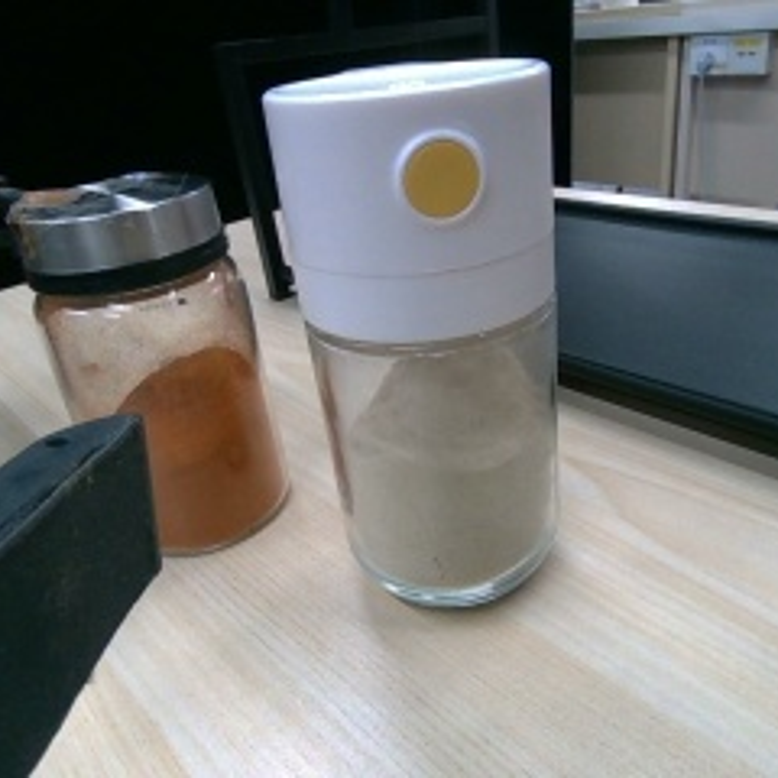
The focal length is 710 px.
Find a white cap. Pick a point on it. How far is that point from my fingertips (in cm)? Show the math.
Where the fingertips would meet: pixel (479, 430), depth ≈ 11.2 cm
White cap: pixel (410, 173), depth ≈ 13.5 cm
Forward = object depth − fingertip depth = 13.5 − 11.2 = 2.3 cm
Right of the fingertips ≈ -1.1 cm
Down from the fingertips ≈ -4.8 cm
Total distance = √(forward² + right² + down²) = √(2.3² + (-1.1)² + (-4.8)²) = 5.4 cm
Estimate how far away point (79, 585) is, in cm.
7.6
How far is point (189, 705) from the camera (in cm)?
18.1
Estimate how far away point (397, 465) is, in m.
0.172
